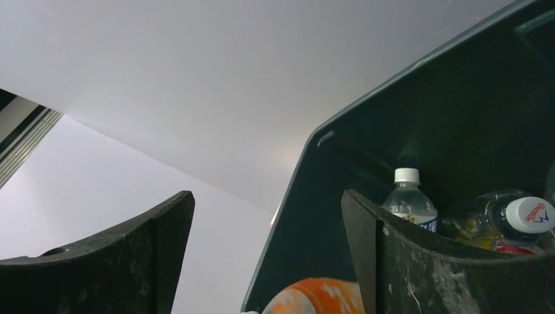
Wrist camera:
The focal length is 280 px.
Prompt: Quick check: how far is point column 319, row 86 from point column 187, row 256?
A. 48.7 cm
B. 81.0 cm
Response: B. 81.0 cm

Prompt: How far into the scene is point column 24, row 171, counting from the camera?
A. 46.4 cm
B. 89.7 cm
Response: B. 89.7 cm

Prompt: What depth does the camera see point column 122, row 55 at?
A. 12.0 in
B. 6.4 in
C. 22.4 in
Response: C. 22.4 in

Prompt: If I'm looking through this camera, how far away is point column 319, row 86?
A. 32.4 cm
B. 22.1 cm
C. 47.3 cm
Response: C. 47.3 cm

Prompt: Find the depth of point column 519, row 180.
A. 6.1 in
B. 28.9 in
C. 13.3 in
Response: C. 13.3 in

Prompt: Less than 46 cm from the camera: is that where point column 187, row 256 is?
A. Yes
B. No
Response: B. No

